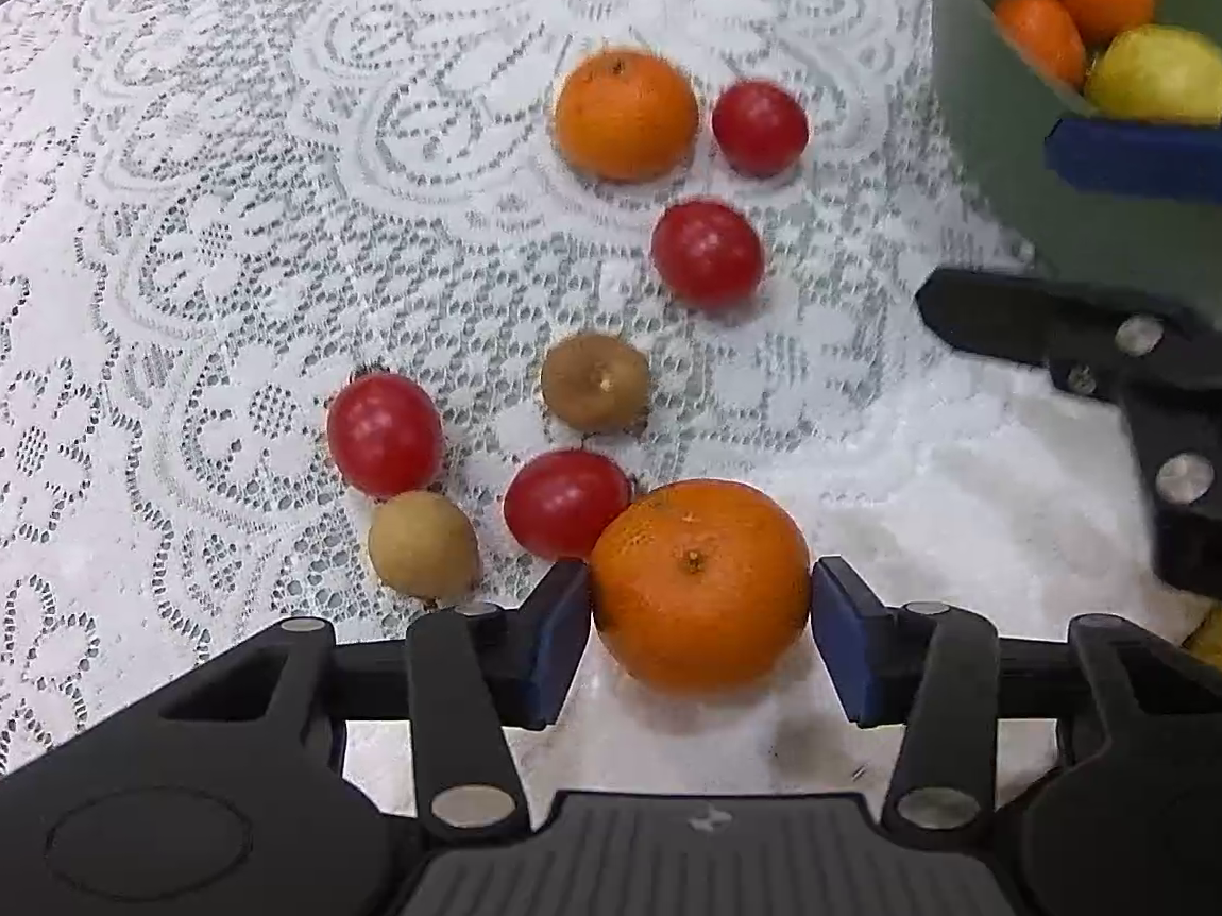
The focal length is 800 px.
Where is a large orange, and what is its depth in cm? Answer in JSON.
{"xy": [701, 577], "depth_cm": 14.4}
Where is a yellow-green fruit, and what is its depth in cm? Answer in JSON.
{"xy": [1161, 73], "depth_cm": 23.6}
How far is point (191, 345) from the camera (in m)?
0.21
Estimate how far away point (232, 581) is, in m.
0.18
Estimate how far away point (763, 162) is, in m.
0.25
